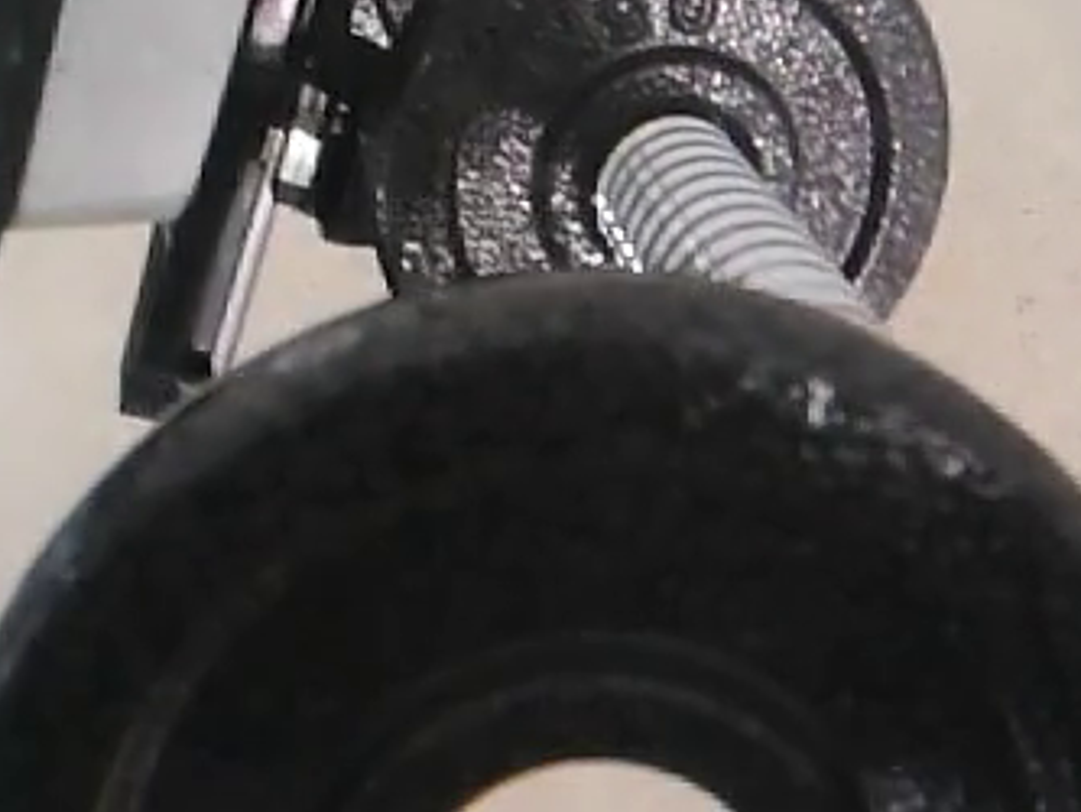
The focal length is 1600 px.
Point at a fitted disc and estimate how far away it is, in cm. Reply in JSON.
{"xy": [670, 40], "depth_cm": 22.4}
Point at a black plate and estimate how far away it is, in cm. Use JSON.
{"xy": [868, 670], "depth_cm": 9.7}
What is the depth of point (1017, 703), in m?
0.098
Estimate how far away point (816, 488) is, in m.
0.094
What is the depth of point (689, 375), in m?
0.093
